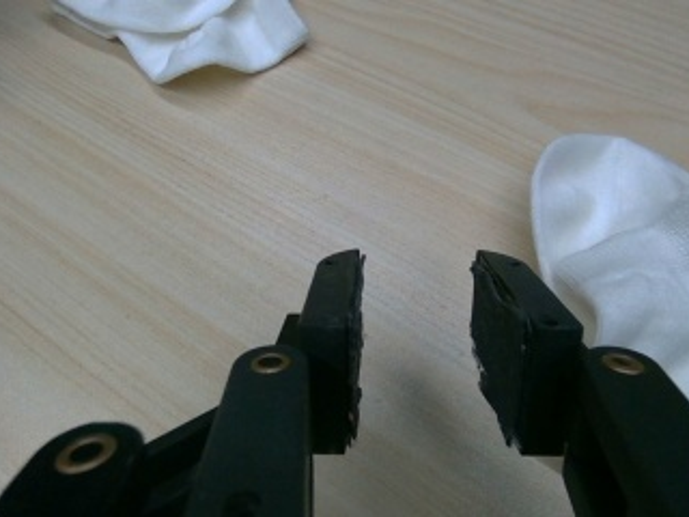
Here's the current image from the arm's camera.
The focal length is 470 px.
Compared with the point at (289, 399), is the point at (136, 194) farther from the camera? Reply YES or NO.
YES
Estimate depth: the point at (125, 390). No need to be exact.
Estimated at 13 cm.
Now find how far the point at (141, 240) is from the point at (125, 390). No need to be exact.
About 5 cm, straight-line.
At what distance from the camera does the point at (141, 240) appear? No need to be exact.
Its depth is about 15 cm.
